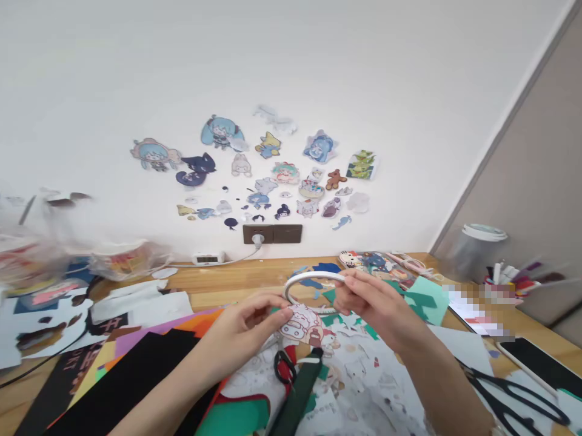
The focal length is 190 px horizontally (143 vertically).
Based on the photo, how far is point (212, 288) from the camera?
50.2 centimetres

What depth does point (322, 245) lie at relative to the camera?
0.636 meters

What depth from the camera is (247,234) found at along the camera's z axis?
56.9cm

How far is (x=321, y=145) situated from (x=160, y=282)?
587mm

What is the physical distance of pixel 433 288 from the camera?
0.461 meters

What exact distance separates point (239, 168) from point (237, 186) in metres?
0.056

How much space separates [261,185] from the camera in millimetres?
499

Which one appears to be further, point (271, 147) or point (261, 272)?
point (261, 272)

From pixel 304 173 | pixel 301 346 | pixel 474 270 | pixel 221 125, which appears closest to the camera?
pixel 301 346

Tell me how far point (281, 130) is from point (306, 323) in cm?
47.4

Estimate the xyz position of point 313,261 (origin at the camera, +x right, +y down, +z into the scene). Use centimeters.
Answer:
(7.5, 19.4, 63.1)

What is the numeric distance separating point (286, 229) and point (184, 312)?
34.0 centimetres

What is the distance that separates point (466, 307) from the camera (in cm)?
49.2

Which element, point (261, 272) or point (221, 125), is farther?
point (261, 272)

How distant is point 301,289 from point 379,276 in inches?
8.86

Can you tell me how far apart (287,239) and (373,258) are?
0.915ft

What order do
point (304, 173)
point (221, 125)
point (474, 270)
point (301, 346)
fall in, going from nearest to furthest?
point (301, 346) < point (221, 125) < point (304, 173) < point (474, 270)

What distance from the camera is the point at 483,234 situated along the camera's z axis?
1.578 ft

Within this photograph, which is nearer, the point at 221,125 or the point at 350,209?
the point at 221,125

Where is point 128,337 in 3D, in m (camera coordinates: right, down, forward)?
(-0.262, 0.259, 0.336)

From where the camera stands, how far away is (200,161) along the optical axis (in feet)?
1.494

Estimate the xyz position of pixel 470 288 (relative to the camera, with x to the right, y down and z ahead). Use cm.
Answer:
(50.2, 26.3, 48.8)

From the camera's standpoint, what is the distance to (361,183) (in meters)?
0.530
